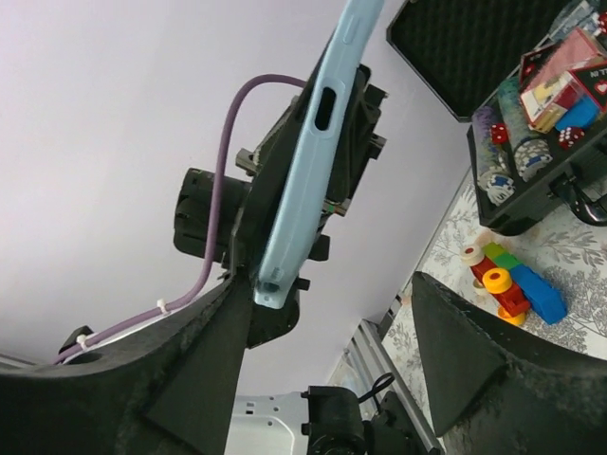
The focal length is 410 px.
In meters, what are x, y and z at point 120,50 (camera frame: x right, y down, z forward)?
(-0.276, -0.269, 0.644)

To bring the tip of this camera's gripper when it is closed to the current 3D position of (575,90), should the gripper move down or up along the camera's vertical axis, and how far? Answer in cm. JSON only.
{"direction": "up", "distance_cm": 15.4}

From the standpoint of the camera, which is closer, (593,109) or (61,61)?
(593,109)

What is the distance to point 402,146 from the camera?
0.724 meters

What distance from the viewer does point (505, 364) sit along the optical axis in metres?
0.068

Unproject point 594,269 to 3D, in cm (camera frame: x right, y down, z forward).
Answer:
(27.5, 4.0, 36.6)

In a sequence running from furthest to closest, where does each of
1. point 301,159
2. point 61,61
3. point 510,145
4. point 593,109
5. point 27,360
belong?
point 27,360 > point 61,61 > point 510,145 > point 593,109 > point 301,159

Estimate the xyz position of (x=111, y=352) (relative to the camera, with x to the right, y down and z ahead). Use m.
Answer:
(-0.038, 0.025, 0.083)

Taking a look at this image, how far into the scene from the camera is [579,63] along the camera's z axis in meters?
0.375

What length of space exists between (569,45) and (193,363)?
48.7 centimetres

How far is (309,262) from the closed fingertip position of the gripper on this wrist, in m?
0.612

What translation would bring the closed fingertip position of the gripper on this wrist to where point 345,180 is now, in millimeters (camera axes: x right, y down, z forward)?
(15, -48, 95)

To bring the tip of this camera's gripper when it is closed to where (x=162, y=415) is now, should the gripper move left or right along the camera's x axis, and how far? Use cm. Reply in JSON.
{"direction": "left", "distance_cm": 3.5}

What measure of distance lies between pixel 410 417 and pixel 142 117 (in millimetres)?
599

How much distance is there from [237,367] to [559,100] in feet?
1.412

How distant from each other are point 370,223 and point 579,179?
1.335 feet

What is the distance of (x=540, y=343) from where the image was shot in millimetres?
81

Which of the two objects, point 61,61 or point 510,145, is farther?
point 61,61

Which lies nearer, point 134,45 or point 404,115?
point 134,45

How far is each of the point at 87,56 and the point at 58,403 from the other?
0.718 metres

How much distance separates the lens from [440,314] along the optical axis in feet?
0.346

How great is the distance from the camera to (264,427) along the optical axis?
0.441 metres

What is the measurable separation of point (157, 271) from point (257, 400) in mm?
358

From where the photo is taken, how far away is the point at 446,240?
2.067 ft

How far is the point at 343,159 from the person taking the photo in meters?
0.234

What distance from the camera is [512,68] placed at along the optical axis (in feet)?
1.809

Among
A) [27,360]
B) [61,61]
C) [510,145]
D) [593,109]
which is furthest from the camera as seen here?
[27,360]
